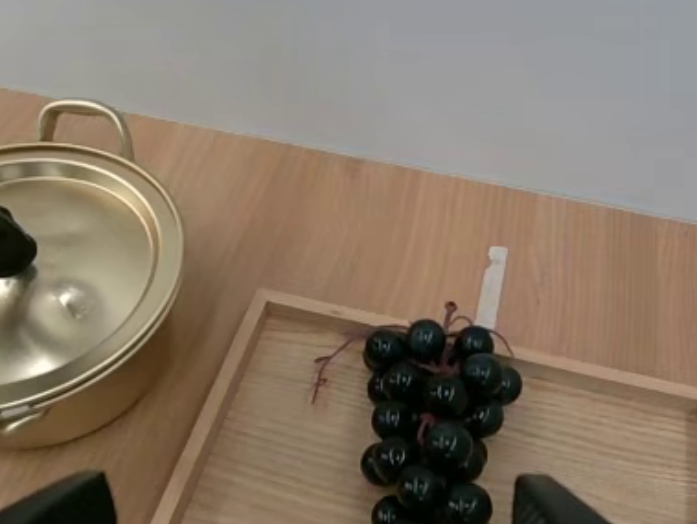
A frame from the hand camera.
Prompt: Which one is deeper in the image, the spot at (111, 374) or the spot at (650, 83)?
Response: The spot at (650, 83).

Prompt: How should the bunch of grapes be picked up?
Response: Gently, without squeezing hard.

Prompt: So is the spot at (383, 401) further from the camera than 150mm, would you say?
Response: Yes.

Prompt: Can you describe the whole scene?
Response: A shiny gold-toned pot with a lid sits on a wooden surface at the left, next to a shallow wooden tray holding a bunch of dark grapes. A strip of whitish tape is stuck near the tray's far edge, and a plain grey area lies beyond the table. Two black gripper fingers show along the bottom of the view.

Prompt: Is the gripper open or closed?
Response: The gripper is open, with its two black fingers spread wide apart.

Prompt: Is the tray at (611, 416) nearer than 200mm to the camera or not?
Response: No.

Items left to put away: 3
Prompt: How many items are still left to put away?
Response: 3 items

